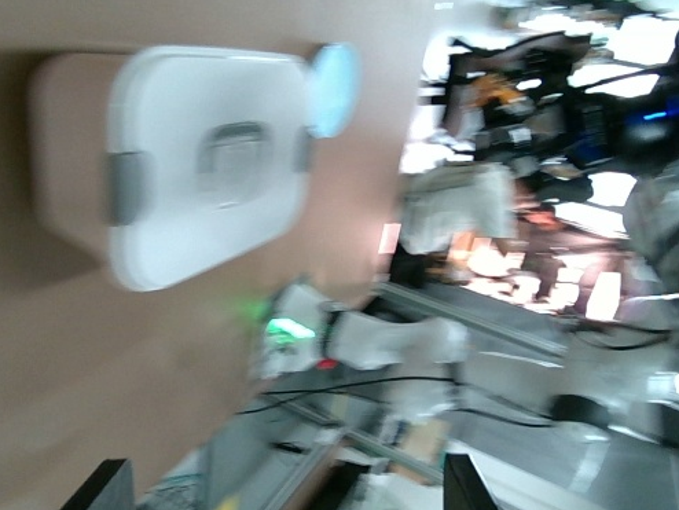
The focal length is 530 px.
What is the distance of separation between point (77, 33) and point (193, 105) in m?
0.170

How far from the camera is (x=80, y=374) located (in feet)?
2.249

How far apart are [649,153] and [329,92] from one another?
2.238 feet

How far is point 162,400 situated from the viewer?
873 mm

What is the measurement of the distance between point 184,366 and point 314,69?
0.589 m

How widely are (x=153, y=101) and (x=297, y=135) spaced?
0.914 ft

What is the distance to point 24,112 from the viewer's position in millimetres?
523

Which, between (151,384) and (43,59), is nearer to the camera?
(43,59)

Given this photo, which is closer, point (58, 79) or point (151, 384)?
point (58, 79)

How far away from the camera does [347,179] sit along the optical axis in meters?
1.314

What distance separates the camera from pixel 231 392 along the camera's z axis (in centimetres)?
108.6

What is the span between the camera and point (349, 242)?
4.765 feet

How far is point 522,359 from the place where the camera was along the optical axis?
84.2 centimetres

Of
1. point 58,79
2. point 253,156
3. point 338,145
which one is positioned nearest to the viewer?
point 58,79

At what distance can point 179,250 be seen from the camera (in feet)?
1.787

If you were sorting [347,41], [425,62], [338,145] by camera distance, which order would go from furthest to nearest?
[425,62], [338,145], [347,41]

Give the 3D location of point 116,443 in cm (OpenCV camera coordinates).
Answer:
(-34.0, 28.7, 79.2)

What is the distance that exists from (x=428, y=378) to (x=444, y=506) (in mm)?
776

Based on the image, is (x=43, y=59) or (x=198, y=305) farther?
(x=198, y=305)

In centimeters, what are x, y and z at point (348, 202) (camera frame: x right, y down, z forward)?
(2.2, -13.3, 136.7)

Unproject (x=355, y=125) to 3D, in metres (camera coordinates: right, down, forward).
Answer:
(0.036, -0.303, 1.261)

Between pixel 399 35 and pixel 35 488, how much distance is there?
3.999 ft

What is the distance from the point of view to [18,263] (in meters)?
0.562
